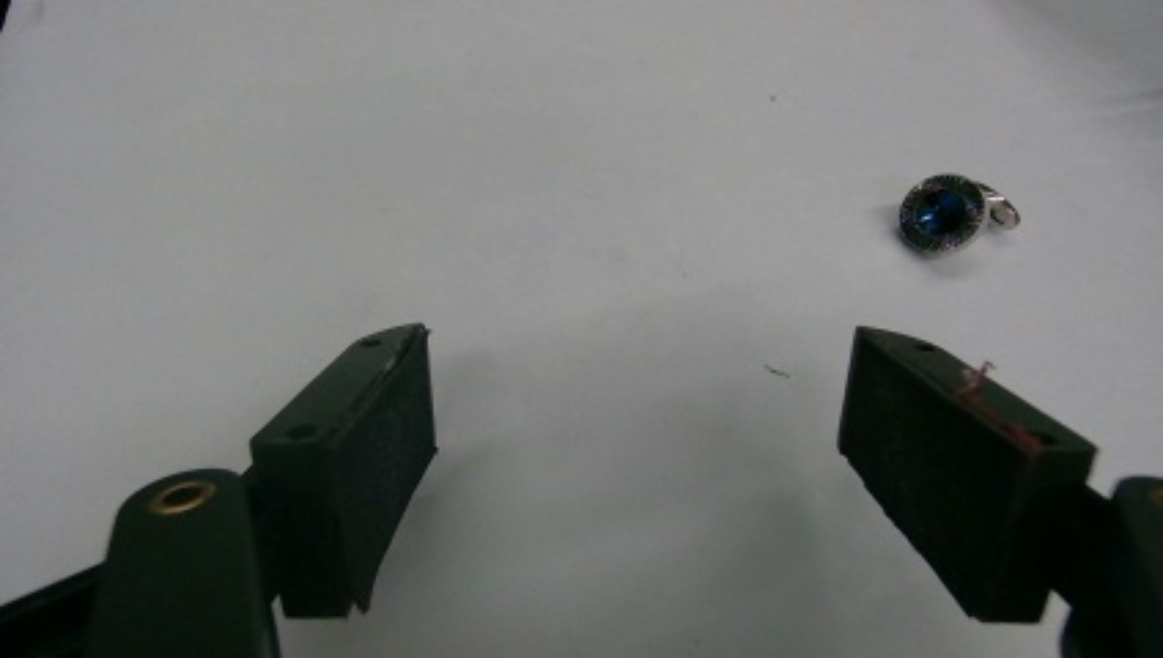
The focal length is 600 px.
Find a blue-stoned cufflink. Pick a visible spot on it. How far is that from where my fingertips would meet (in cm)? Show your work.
Where the fingertips would meet: pixel (632, 368), depth ~ 11.4 cm
Blue-stoned cufflink: pixel (950, 204), depth ~ 14.1 cm
Forward = object depth - fingertip depth = 14.1 - 11.4 = 2.7 cm
Right of the fingertips ~ 7.8 cm
Down from the fingertips ~ -3.7 cm
Straight-line distance = sqrt(forward**2 + right**2 + down**2) = sqrt(2.7**2 + 7.8**2 + (-3.7)**2) = 9.0 cm
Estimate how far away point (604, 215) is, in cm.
14.7
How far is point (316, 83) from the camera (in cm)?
17.0
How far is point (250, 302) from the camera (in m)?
0.128
